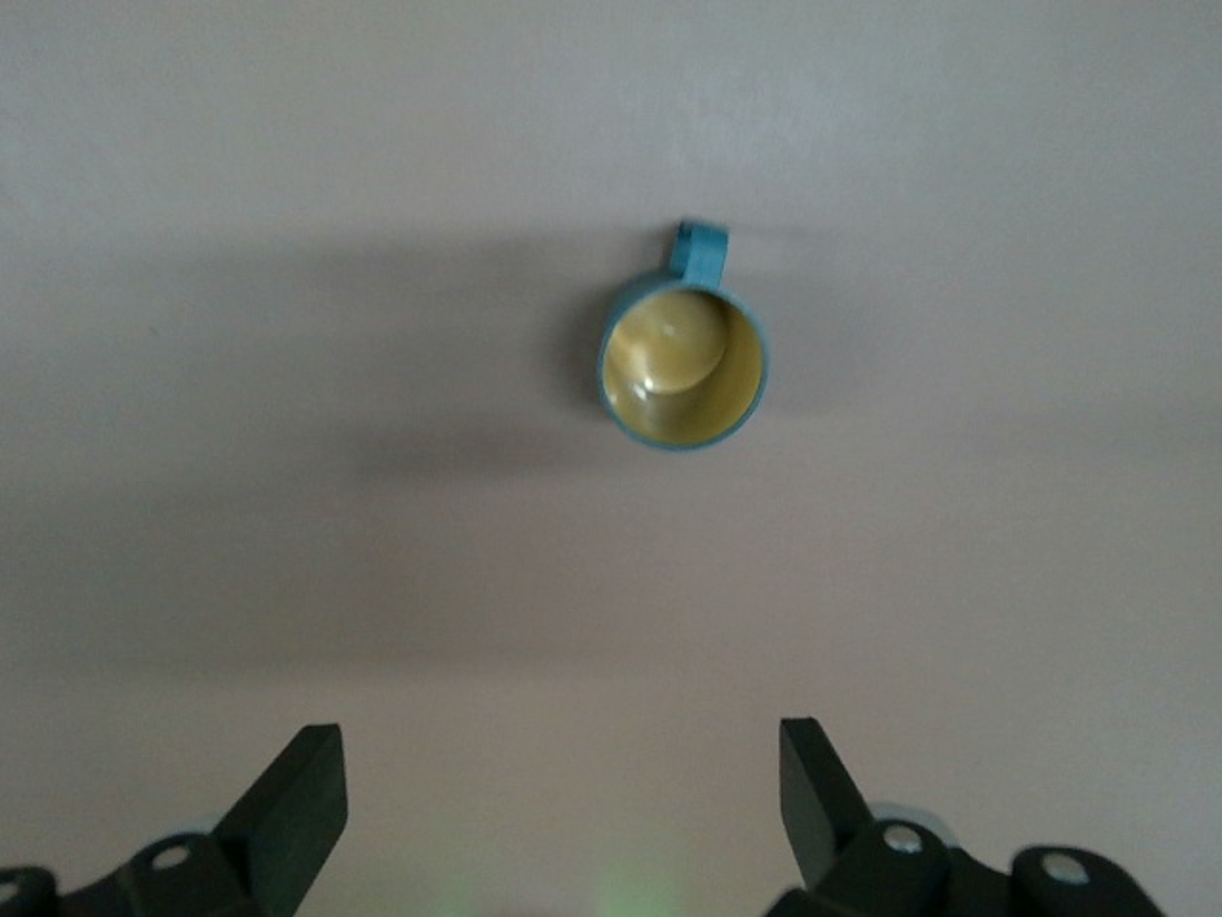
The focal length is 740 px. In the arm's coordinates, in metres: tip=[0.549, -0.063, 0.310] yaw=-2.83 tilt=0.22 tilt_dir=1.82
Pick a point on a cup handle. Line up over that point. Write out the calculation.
Cup handle: pixel (697, 256)
Where the gripper would land: (599, 394)
Offset right in the image ≈ 0.055 m
Offset up in the image ≈ 0.083 m
Image right, in the arm's axes = (cos(yaw), sin(yaw)) = (cos(-2.83), sin(-2.83)) = (-0.952, -0.307)
Image up, in the arm's axes = (-sin(yaw), cos(yaw)) = (0.307, -0.952)
Move = offset right · image right + offset up · image up = 0.055 · (-0.952, -0.307) + 0.083 · (0.307, -0.952) = (-0.027, -0.096) m
Target = tip + move = (0.549, -0.063) + (-0.027, -0.096) = (0.522, -0.159) m
Length of the move = √((-0.027)² + (-0.096)²) = 0.100 m
Lined up already (within 0.02 m)? 0.100 ≥ 0.02, so no
